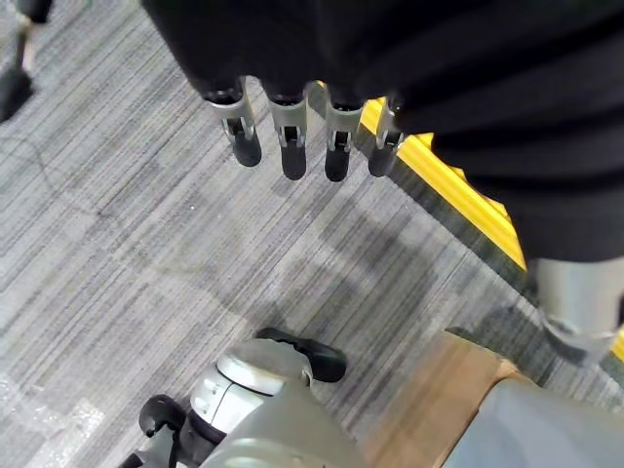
[request] Which one is closer to the lens, the spot at pixel 493,97 or the spot at pixel 236,175, in this image?
[reply] The spot at pixel 493,97
[request] Depth reading at the spot at pixel 377,197, in inches?
[reply] 24.5 inches
[request] The spot at pixel 501,197 or the spot at pixel 374,452: which one is nearer the camera?
[reply] The spot at pixel 501,197
[request] is the spot at pixel 505,426 behind the spot at pixel 356,185 depth-wise
Reply YES or NO.
[reply] NO
[request] Please estimate how far the spot at pixel 356,185 lies from the spot at pixel 374,452. (in inches)
[reply] 20.2 inches
